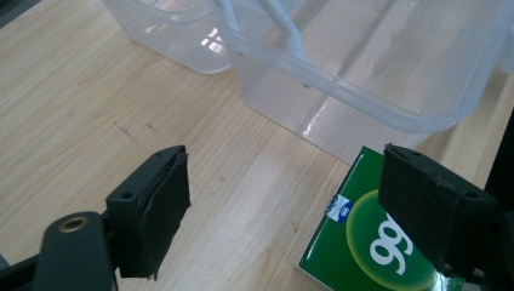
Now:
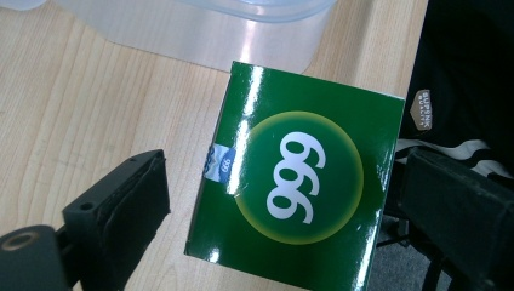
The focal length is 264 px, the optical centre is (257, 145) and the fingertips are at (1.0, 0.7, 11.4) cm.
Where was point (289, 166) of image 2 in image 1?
[391, 226]
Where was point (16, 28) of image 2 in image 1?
[188, 81]
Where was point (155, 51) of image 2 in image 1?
[278, 122]
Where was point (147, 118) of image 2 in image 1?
[257, 166]
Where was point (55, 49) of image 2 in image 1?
[208, 100]
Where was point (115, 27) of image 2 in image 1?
[255, 97]
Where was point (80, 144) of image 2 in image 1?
[200, 169]
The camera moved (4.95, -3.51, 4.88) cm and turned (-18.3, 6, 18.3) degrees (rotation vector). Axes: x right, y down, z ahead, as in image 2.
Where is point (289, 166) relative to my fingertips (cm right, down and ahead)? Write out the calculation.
Match in image 1: (391, 226)
Lens distortion: small
Without the rotation = (391, 226) rotated by (18.3, -6, -18.3) degrees = (360, 101)
Parallax in x = 360 - 289 = 71 px
Pixels from centre = 360 - 257 = 103 px
Depth = (focal length × move right - pixels from centre × move ahead) / parallax = (264 × 4.95 - 103 × 4.88) / 71 = (1306.8 - 502.64) / 71 = 804.16 / 71 = 11.3 cm
Right of the camera = (x - centre x) × depth / focal length = (289 - 257) × 11.3 / 264 = 1.4 cm
Down from the camera = (y - centre y) × depth / focal length = (166 - 145) × 11.3 / 264 = 0.9 cm
From the fingertips = (right, down, depth) - fingertips = (1.4, 0.9, 11.3) - (1.0, 0.7, 11.4) = (0.4, 0.2, -0.1) cm
Between the fingers? yes
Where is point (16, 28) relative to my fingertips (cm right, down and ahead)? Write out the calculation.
Match in image 1: (188, 81)
Lens distortion: small
Without the rotation = (188, 81) rotated by (18.3, -6, -18.3) degrees = (112, 13)
Parallax in x = 112 - 16 = 96 px
Pixels from centre = 112 - 257 = -145 px
Depth = (focal length × move right - pixels from centre × move ahead) / parallax = (264 × 4.95 - (-145) × 4.88) / 96 = (1306.8 - (-707.6)) / 96 = 2014.4 / 96 = 21.0 cm
Right of the camera ≈ -19.3 cm
Down from the camera ≈ -9.4 cm
From the fingertips = (right, down, depth) - fingertips = (-19.3, -9.4, 21.0) - (1.0, 0.7, 11.4) = (-20.3, -10.1, 9.6) cm
Between the fingers? no
